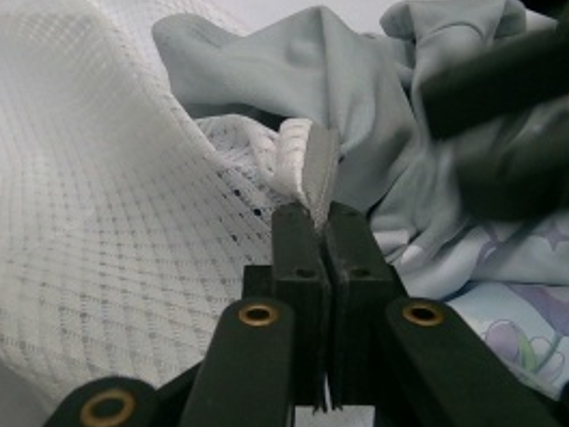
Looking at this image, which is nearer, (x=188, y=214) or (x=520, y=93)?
(x=520, y=93)

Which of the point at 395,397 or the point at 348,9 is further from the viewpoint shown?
the point at 348,9

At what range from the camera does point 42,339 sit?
16.4 cm

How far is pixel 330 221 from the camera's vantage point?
0.099 m

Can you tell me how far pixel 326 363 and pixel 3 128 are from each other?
0.224 meters

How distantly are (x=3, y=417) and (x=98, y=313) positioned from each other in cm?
4.4

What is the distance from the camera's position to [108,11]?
0.311m

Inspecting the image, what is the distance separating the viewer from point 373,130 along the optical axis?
137 mm

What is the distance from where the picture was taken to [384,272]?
7.8cm

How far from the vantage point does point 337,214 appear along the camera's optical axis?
0.332 ft

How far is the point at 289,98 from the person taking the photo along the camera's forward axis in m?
0.153

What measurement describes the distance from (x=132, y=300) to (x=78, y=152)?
86 millimetres

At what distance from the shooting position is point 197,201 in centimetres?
17.3

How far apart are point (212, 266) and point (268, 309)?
10.3cm

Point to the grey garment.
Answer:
(326, 65)

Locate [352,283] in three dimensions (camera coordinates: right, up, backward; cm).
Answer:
(1.1, -1.1, -7.5)

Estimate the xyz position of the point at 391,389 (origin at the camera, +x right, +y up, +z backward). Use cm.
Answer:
(1.6, -2.6, -6.9)
